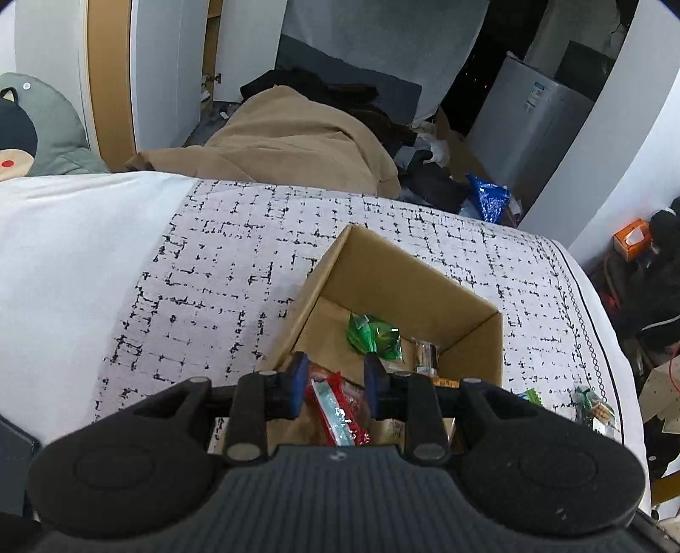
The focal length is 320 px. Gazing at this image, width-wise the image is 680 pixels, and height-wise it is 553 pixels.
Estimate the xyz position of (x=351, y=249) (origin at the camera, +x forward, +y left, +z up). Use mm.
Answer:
(255, -12, 27)

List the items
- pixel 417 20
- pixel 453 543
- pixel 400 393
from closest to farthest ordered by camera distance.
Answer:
pixel 453 543 < pixel 400 393 < pixel 417 20

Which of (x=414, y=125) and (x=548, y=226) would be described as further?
(x=414, y=125)

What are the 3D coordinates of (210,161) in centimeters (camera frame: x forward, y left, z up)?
(51.7, 23.3, 22.5)

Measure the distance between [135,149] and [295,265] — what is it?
28.44 inches

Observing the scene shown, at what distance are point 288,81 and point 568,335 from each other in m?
1.445

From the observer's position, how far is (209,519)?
0.129ft

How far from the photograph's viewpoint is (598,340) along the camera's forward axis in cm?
37.4

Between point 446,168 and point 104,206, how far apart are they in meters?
1.603

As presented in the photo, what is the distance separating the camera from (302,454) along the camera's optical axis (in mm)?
59

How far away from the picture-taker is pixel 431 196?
124.7cm

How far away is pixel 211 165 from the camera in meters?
0.513

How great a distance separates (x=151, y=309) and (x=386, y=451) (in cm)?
27.1

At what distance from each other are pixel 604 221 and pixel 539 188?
1.860 feet

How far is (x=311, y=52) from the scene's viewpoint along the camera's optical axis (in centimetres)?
133.2

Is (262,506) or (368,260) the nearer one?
(262,506)

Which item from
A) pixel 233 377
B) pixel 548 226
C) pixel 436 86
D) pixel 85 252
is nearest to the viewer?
pixel 233 377

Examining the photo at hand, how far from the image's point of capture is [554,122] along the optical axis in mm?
939

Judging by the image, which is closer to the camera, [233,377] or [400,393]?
[400,393]

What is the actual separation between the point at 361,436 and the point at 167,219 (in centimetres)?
31.2

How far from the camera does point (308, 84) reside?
125.3 centimetres

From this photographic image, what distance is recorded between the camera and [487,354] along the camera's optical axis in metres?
0.230

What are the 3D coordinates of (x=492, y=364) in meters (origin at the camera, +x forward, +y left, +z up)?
(0.218, -0.120, -0.063)
